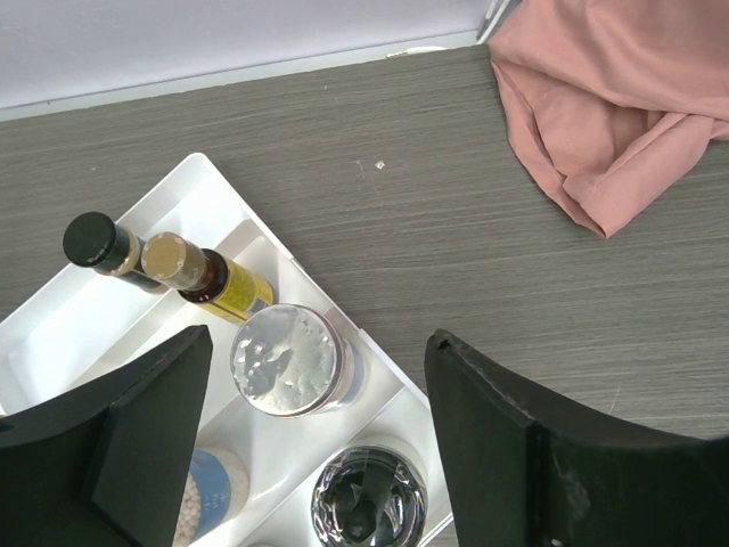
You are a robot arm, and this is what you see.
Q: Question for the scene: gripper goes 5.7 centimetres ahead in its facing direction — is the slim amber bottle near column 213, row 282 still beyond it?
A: yes
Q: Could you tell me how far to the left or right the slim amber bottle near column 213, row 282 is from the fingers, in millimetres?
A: 66 millimetres to the left
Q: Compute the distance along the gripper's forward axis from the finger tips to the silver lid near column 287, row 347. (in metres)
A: 0.053 metres
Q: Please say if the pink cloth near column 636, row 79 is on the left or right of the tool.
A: right
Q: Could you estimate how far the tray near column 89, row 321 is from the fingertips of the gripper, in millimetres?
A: 364 millimetres
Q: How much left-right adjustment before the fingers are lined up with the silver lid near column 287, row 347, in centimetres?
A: 1.5 centimetres to the left
